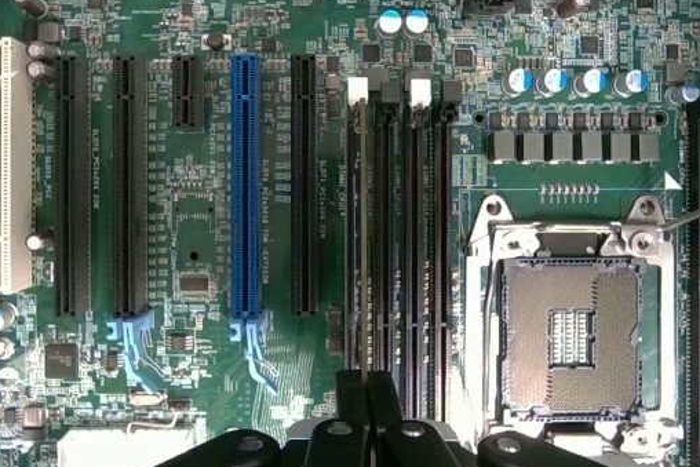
Quick one: the processor socket located at (572, 336) wider than 100 mm? Reply YES or NO.

NO

The motherboard located at (194, 221) is the target. Which way does the processor socket located at (572, 336) have to move in the image to reach it, right or left?

Left

To get the processor socket located at (572, 336) onto the motherboard located at (194, 221), is the required image direction down or up?

Up

